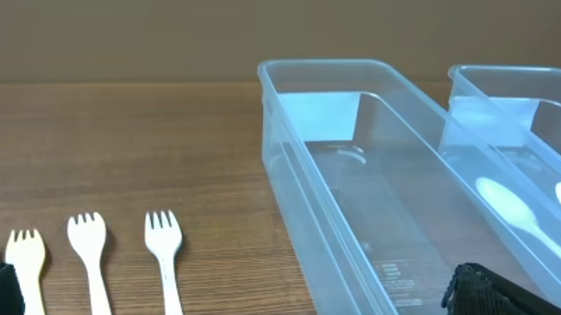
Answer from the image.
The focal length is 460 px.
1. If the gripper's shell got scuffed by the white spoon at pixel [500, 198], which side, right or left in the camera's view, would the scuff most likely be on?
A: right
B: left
A
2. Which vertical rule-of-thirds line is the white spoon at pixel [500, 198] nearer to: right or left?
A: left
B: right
B
